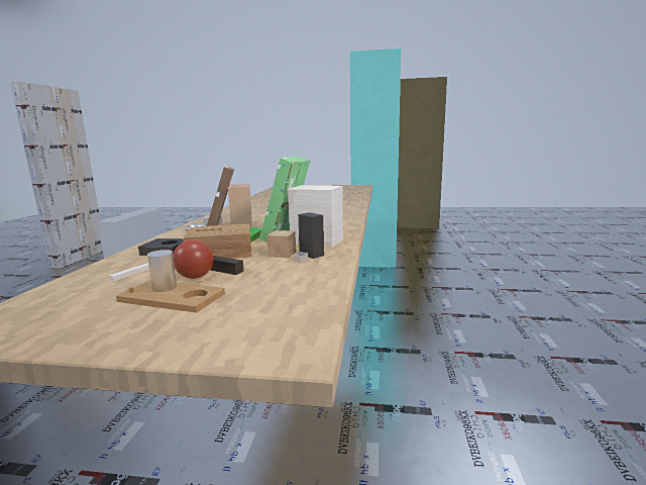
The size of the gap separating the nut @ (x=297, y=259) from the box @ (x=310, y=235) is 1.0 centimeters.
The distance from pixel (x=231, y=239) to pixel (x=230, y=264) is 10.1 centimeters.
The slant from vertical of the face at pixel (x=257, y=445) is 90 degrees.
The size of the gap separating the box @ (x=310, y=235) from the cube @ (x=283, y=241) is 1.3 centimeters.
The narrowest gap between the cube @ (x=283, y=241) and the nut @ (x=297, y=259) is 1.9 centimeters.
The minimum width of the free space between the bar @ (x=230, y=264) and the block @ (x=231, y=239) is 4.4 centimeters.
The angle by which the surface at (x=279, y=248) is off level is 90 degrees.
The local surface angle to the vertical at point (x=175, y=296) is 90 degrees.
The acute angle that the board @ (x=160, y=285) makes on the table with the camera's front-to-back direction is 71 degrees.
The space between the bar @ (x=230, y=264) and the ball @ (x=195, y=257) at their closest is 0.9 centimeters.
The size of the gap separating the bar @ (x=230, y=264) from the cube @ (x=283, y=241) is 9.2 centimeters.
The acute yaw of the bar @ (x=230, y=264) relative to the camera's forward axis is 61 degrees.
